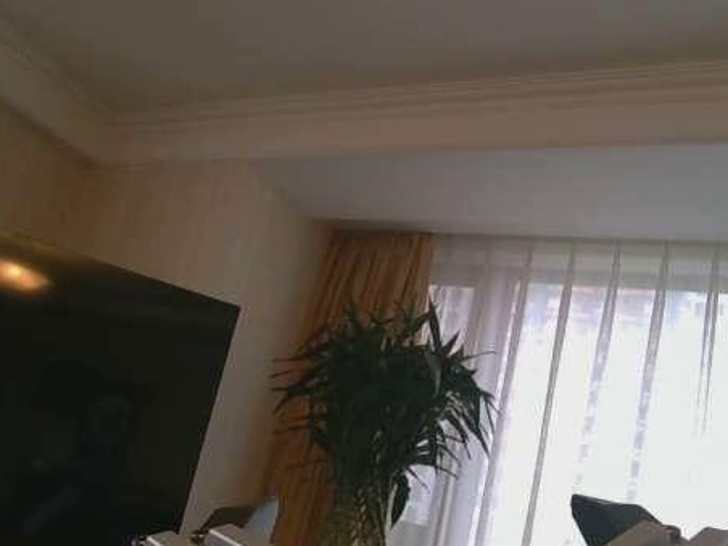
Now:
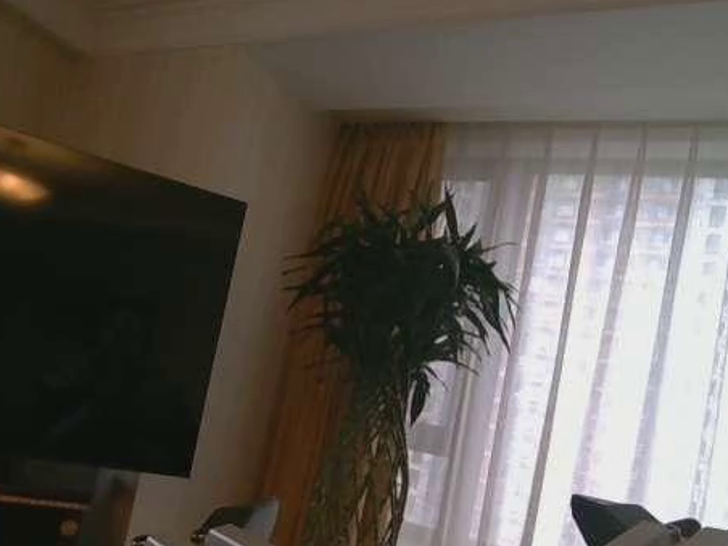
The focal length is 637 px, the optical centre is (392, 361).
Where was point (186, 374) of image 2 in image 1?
[171, 471]
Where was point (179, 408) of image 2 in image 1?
[162, 505]
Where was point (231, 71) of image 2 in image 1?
[232, 184]
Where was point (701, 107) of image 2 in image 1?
[668, 228]
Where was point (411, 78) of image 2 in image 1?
[400, 194]
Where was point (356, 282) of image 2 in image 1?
[341, 386]
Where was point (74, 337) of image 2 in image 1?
[64, 433]
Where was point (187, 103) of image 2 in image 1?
[189, 212]
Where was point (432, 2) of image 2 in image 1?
[419, 132]
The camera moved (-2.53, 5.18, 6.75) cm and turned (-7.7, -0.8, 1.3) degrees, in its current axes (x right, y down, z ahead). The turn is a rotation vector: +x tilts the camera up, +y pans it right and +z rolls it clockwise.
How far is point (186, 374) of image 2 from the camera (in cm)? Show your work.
In image 1: (171, 471)
Lens distortion: small
Corrected for the turn = (171, 471) rotated by (7.7, 0.8, -1.3) degrees = (186, 389)
Parallax in y = 389 - 374 = 15 px
Pixels from centre = 389 - 361 = 28 px
Depth = (focal length × move down - pixels from centre × move ahead) / parallax = (637 × 5.18 - 28 × 6.75) / 15 = (3299.66 - 189) / 15 = 3110.66 / 15 = 207.4 cm
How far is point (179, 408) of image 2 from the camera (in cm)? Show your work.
In image 1: (162, 505)
Lens distortion: small
Corrected for the turn = (162, 505) rotated by (7.7, 0.8, -1.3) degrees = (179, 422)
Parallax in y = 422 - 408 = 14 px
Pixels from centre = 422 - 361 = 61 px
Depth = (focal length × move down - pixels from centre × move ahead) / parallax = (637 × 5.18 - 61 × 6.75) / 14 = (3299.66 - 411.75) / 14 = 2887.91 / 14 = 206.3 cm
